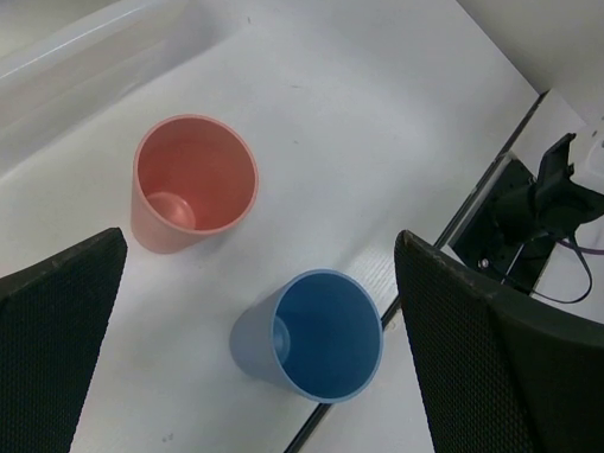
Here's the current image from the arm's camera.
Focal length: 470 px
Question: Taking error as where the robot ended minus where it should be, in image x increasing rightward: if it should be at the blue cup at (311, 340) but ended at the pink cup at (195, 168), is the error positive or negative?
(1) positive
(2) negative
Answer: (2) negative

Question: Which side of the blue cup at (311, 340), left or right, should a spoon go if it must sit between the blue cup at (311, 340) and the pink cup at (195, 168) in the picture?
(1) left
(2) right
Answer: (1) left

